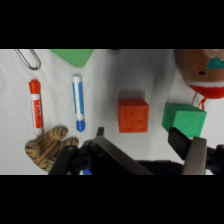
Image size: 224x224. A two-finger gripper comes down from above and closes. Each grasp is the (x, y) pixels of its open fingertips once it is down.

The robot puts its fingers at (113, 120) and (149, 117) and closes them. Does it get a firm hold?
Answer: Yes

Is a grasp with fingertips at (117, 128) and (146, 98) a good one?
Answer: Yes

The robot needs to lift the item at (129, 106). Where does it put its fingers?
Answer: [[113, 114], [149, 113]]

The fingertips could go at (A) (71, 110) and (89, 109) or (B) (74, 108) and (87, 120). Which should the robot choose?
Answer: A

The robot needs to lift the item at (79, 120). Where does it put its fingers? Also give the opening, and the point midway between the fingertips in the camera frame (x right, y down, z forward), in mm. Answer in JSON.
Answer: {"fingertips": [[70, 105], [88, 105]], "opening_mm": 40, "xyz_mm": [-73, -19, 271]}

